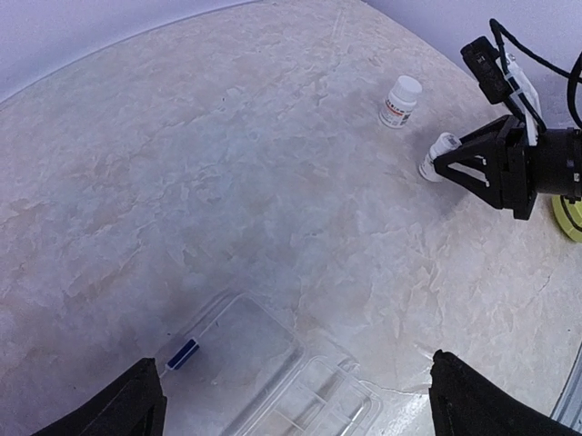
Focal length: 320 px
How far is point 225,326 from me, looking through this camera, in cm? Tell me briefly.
Looking through the camera, point 225,326 is about 22 centimeters away.

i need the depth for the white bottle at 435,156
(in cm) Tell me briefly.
The distance between the lens and the white bottle at 435,156 is 29 centimeters.

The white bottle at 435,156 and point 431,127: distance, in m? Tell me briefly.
A string stretched from the white bottle at 435,156 to point 431,127 would measure 0.10 meters.

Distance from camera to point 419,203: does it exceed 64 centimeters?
No.

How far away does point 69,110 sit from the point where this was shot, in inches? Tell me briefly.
Measured from the camera, point 69,110 is 12 inches away.

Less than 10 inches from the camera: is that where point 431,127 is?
No.

